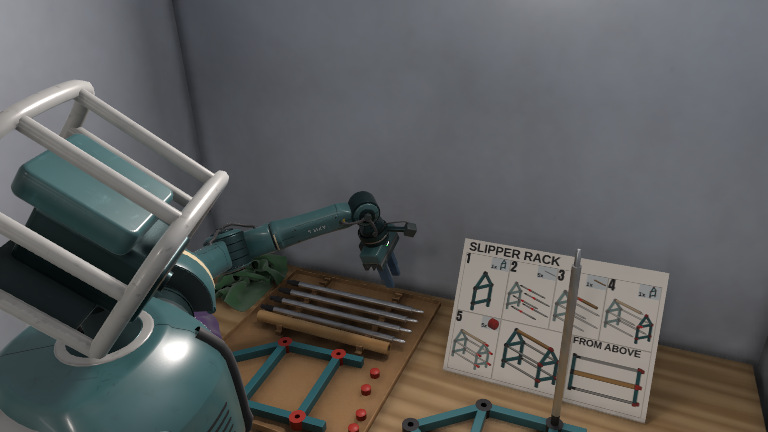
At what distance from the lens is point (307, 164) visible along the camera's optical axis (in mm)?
1538

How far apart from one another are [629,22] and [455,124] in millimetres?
414

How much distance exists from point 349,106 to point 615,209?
0.671 metres

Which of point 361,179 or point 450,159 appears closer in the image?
point 450,159

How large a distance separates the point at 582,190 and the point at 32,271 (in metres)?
1.066

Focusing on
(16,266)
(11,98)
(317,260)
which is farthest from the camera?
(317,260)

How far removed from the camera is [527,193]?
1317mm

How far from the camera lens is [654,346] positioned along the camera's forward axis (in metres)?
1.127

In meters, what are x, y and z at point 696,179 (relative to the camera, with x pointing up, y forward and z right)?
(0.075, 1.157, 0.639)

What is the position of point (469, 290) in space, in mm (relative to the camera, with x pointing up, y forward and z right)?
(-167, 1271, 192)

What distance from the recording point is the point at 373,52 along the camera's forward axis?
4.342ft

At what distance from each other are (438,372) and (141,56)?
1.065m

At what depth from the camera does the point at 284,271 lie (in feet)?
5.510

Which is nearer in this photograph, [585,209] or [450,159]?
[585,209]

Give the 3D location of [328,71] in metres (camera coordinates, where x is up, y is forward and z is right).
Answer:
(0.356, 1.392, -0.137)

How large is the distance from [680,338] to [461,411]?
57.2 centimetres

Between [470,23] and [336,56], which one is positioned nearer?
[470,23]

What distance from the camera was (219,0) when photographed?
143.2 cm

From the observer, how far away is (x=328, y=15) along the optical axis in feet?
4.362

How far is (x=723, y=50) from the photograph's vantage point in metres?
1.044

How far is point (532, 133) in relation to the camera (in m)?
1.253

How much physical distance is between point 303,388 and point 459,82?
0.761 meters

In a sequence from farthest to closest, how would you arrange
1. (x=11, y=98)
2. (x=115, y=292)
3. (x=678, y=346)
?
(x=678, y=346)
(x=11, y=98)
(x=115, y=292)
